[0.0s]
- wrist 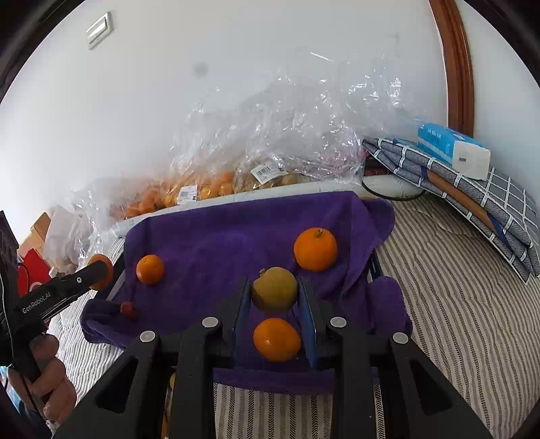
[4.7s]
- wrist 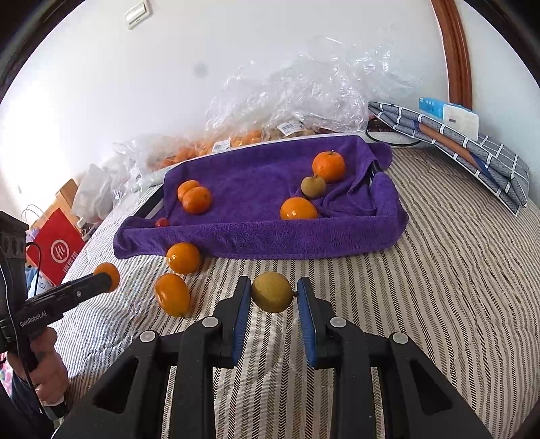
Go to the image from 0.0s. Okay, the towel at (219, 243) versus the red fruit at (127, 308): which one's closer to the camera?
the red fruit
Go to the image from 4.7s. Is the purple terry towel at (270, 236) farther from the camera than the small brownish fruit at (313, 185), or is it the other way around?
the small brownish fruit
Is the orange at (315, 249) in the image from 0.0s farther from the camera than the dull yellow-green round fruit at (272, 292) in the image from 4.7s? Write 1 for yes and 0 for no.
1
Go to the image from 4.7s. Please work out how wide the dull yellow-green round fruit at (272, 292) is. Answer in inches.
about 1.0 inches
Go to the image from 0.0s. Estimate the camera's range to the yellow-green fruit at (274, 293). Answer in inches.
about 4.1 inches
